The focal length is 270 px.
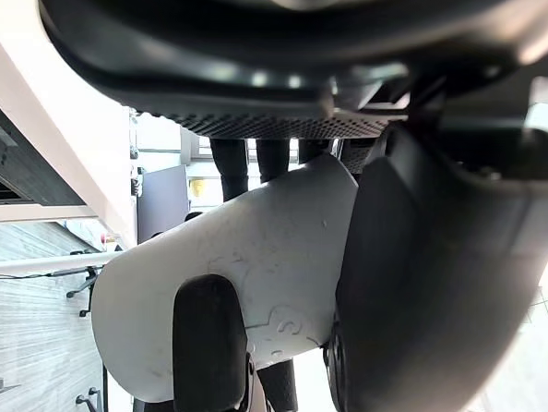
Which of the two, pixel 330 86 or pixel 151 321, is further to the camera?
pixel 151 321

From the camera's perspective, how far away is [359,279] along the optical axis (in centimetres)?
6.0

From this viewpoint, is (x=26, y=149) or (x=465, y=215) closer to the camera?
(x=465, y=215)

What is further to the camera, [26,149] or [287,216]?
[26,149]

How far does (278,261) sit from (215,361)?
0.030m

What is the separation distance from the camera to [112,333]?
88 mm

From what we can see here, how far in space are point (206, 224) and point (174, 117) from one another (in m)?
0.040

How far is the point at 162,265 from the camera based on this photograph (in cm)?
8.9

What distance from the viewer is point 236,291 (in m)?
0.080

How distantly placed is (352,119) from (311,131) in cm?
1.4

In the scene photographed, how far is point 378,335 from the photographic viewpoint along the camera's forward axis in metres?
0.054

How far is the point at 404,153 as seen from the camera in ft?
0.151

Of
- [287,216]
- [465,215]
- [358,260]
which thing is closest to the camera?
[465,215]

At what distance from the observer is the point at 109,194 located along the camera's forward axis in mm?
522

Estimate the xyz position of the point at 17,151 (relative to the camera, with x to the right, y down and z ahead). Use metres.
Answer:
(-0.359, -0.075, 0.394)

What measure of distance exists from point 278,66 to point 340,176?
46 mm

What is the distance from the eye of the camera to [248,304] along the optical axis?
79 millimetres

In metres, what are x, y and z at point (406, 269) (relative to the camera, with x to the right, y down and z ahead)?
(0.024, 0.011, 0.047)

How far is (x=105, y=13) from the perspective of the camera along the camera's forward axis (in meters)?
0.043

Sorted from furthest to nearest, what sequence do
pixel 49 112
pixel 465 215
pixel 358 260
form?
pixel 49 112
pixel 358 260
pixel 465 215

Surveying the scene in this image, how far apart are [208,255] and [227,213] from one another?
0.60 inches

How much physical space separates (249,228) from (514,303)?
0.211ft

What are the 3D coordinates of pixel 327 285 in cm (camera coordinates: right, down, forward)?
(1.5, 2.2, 7.5)
